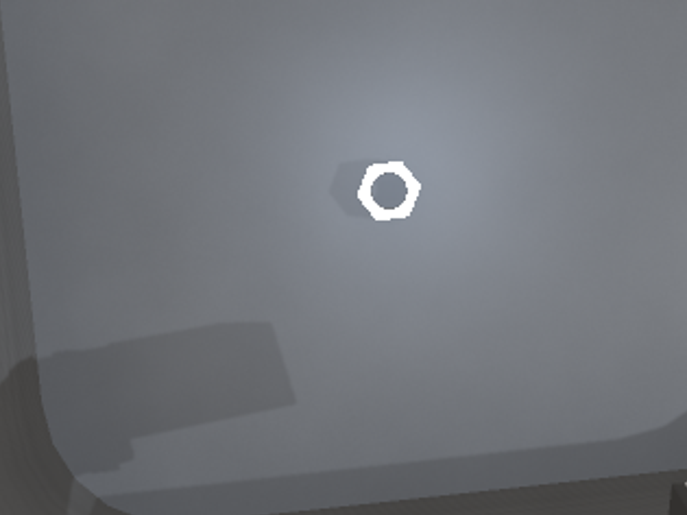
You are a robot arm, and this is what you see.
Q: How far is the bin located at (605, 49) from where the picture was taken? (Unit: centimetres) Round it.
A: Roughly 15 cm from the viewpoint.
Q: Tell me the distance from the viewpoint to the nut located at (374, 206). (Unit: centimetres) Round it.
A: I'd estimate 16 cm.
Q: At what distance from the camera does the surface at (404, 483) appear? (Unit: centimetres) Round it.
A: Its depth is about 17 cm.
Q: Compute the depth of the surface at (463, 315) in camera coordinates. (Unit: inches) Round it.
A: It's about 6 in away.
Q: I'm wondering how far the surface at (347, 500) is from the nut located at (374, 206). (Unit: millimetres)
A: Around 71 mm.
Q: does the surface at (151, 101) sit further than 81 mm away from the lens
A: Yes.
